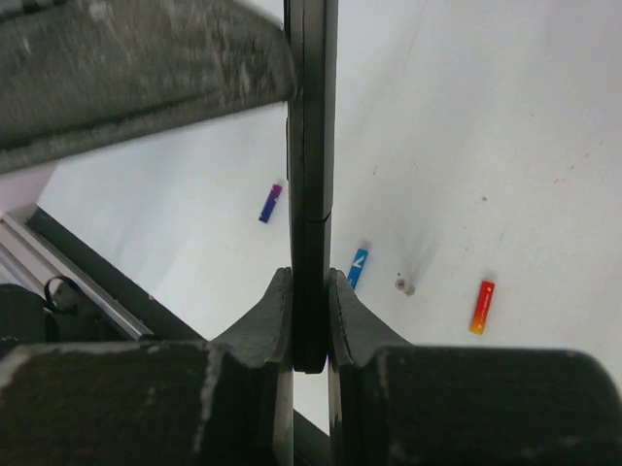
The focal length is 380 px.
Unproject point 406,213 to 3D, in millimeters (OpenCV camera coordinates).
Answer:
(85, -21, 354)

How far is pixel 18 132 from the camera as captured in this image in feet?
0.279

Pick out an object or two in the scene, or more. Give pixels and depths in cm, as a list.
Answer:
- remote control (311, 146): 9.8 cm

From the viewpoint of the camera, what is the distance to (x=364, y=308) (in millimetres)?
102

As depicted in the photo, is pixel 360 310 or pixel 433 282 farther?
pixel 433 282

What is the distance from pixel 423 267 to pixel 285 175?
0.584 ft

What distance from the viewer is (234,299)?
1.319 feet

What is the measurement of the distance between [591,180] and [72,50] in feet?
1.159

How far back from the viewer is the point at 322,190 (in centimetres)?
10.2

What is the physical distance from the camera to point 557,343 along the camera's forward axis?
284mm

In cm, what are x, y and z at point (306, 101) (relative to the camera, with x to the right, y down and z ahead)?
(-0.2, -3.3, 9.4)

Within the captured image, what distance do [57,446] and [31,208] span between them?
715 millimetres

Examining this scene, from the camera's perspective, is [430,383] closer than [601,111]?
Yes

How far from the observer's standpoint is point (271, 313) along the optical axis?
9.9 cm

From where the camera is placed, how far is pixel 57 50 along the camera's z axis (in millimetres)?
81

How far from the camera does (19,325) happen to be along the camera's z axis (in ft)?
1.158

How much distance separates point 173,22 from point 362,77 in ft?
1.184

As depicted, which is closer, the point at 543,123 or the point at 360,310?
the point at 360,310
